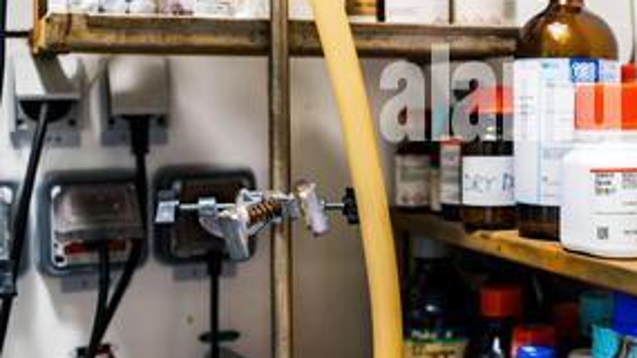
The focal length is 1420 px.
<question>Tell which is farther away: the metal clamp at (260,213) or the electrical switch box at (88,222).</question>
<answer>the electrical switch box</answer>
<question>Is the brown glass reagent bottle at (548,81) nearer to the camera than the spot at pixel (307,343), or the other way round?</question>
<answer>the brown glass reagent bottle at (548,81)</answer>
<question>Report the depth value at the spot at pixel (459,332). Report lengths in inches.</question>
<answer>50 inches</answer>
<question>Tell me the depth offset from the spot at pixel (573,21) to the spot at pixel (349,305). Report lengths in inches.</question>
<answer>10 inches</answer>
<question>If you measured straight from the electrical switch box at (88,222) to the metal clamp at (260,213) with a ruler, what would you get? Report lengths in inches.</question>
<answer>10 inches</answer>
